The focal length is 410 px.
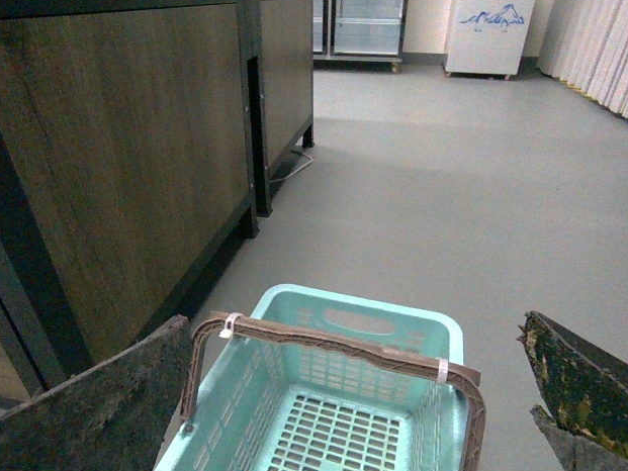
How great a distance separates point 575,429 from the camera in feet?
0.268

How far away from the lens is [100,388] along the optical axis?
6.9 cm

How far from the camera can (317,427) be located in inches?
24.37

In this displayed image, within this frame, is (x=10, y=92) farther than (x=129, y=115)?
No

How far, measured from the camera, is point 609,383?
0.074m

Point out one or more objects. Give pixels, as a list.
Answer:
- white chest freezer (485, 33)

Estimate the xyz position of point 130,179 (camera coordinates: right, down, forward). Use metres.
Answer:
(-0.254, -0.078, 0.558)

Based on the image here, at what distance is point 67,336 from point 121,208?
0.573ft

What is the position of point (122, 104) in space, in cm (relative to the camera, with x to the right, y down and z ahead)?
(-25.1, -17.2, 52.8)

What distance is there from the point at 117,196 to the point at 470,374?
0.470 m

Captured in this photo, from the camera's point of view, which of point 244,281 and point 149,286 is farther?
point 244,281

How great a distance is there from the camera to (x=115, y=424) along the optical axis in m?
0.070

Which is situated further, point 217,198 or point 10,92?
point 217,198

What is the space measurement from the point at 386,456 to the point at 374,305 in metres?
0.221

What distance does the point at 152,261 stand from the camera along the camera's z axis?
2.066 ft

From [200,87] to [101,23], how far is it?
0.893 feet

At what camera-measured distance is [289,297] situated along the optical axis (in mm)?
606

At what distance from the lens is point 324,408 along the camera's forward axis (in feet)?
2.118
